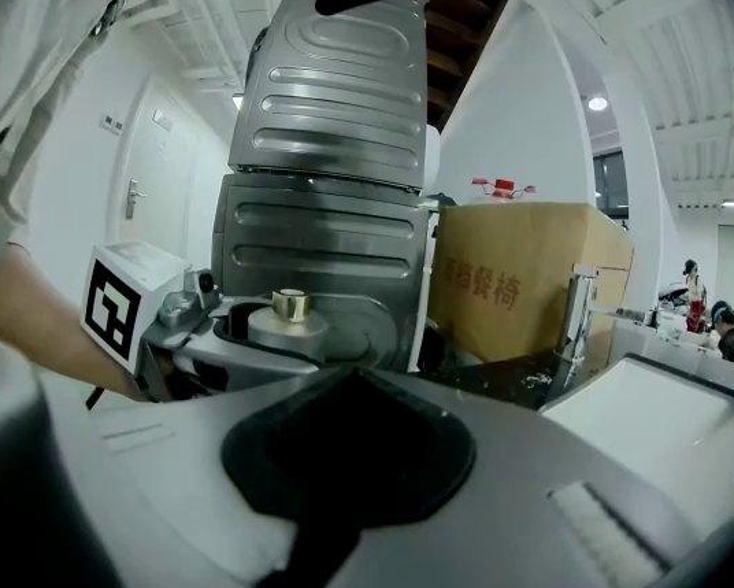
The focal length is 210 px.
At what distance from the camera does the ribbed metal case at pixel (x=325, y=102) appear, in centimeters?
35.3 centimeters
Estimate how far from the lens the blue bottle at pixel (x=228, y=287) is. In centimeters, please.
This image doesn't seem to have a blue bottle in it.
Does the photo show a cardboard box?
yep
Checking: how far is point (x=485, y=165) from my camera right now, in centimeters?
108.8 centimeters
